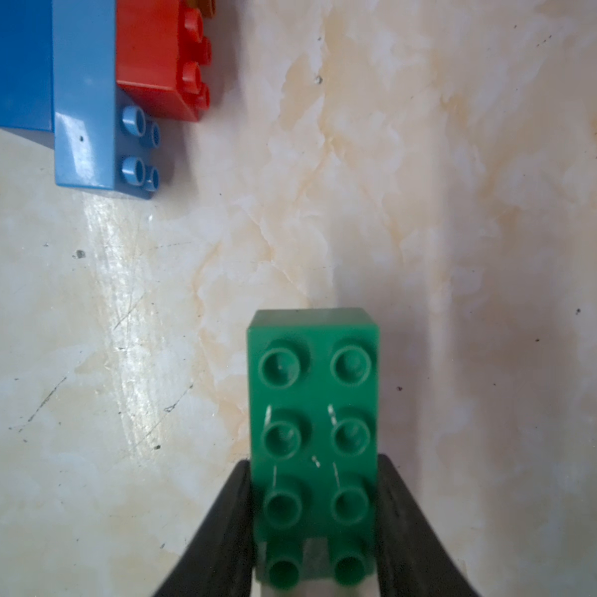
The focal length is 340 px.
**Question:** Which half of the frame is the better place to drop a tool that must not touch the blue brick at (16, 19), right or left?
**Answer:** Right

**Question:** When passing the blue brick at (16, 19) over to the green brick at (311, 349), does the object travel leftward in the photo?
**Answer:** No

